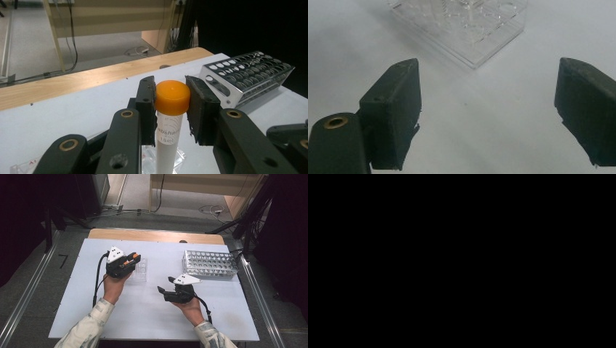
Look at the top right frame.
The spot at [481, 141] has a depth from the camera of 18 centimetres.
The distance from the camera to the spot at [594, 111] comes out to 8 centimetres.
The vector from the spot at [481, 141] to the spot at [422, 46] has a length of 13 centimetres.
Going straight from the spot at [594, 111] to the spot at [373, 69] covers 21 centimetres.
